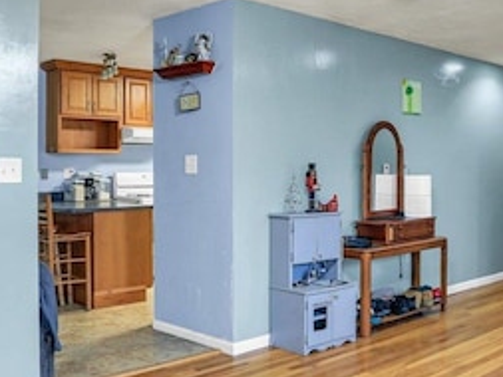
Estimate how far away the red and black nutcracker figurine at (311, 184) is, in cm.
467.2
